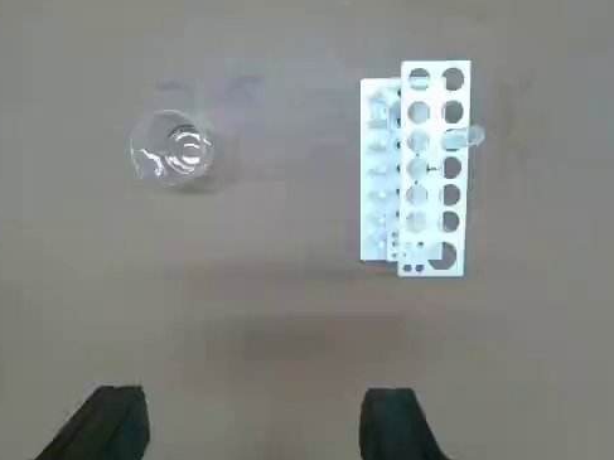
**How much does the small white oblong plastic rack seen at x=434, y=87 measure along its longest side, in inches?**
Somewhere around 8.6 inches.

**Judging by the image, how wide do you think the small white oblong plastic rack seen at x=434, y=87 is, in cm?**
6.9 centimeters

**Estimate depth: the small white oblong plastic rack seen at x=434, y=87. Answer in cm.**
48.7 centimeters or so.

